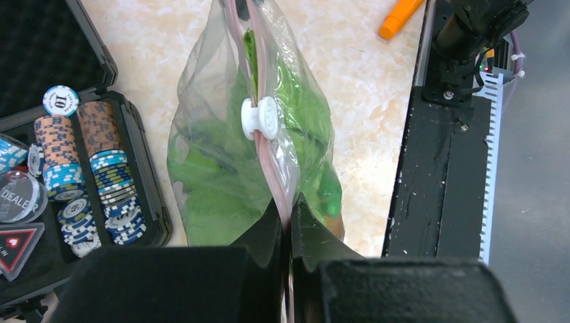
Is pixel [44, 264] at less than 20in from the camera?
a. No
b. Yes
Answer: b
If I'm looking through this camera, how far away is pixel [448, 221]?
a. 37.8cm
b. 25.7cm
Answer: a
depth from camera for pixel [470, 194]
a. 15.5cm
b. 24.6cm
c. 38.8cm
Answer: c
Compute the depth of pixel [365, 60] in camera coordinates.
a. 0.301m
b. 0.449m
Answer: b
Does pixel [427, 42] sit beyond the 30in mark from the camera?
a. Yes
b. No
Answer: b
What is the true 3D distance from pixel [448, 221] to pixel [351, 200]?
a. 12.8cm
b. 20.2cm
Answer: a
